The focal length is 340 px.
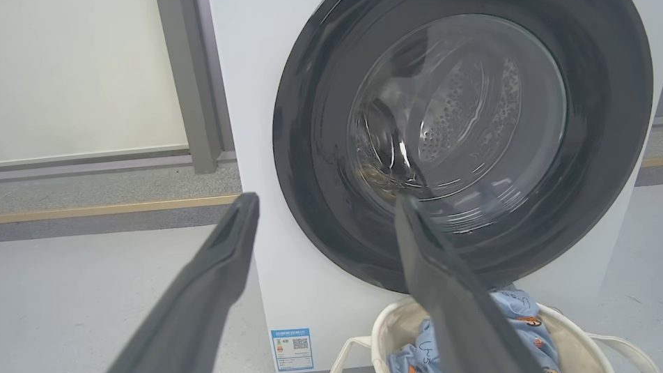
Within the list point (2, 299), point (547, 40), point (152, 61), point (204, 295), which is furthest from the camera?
point (152, 61)

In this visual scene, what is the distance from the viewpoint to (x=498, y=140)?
1.622 feet

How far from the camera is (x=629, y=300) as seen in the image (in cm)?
77.5

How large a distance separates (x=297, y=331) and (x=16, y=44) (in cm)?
131.2

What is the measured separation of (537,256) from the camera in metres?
0.493

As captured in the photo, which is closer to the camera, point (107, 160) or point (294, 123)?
point (294, 123)

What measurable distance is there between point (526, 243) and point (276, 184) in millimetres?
366

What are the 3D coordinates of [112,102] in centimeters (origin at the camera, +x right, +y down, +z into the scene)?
(-76.6, -29.3, 118.6)

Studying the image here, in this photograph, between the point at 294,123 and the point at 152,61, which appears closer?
the point at 294,123

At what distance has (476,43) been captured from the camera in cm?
41.6

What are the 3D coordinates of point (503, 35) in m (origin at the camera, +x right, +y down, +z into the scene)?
(0.211, -0.185, 0.404)

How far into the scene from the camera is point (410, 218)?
9.5 centimetres

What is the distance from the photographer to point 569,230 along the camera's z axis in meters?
0.478

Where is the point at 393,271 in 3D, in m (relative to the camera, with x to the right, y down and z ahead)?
(0.089, 0.123, 0.504)

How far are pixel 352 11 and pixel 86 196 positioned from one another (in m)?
1.227

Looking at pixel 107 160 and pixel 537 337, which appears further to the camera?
pixel 107 160

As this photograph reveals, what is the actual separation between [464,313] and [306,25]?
359 millimetres

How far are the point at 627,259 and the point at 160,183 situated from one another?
143.7cm

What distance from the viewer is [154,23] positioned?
107.4cm

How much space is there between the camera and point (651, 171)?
4.054 feet

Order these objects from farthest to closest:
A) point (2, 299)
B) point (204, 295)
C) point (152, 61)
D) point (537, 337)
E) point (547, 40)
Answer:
point (152, 61), point (2, 299), point (537, 337), point (547, 40), point (204, 295)

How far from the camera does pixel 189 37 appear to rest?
3.234 ft

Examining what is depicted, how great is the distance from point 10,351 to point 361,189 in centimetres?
84.5
